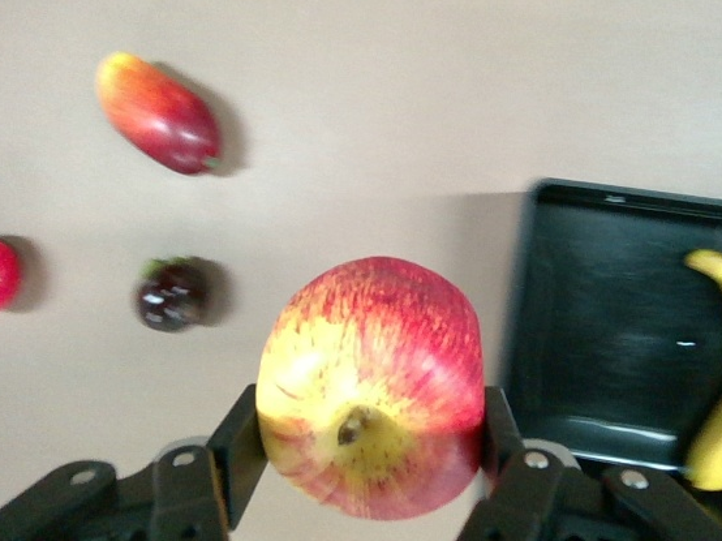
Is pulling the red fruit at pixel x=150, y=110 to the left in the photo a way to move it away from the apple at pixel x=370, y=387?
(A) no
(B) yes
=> B
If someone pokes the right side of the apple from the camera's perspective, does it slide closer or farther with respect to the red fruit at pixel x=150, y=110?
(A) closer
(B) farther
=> A
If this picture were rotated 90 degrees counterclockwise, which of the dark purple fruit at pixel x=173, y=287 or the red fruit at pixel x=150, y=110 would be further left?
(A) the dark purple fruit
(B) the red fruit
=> B
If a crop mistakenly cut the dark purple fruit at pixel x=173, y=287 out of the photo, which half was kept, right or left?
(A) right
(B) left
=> A
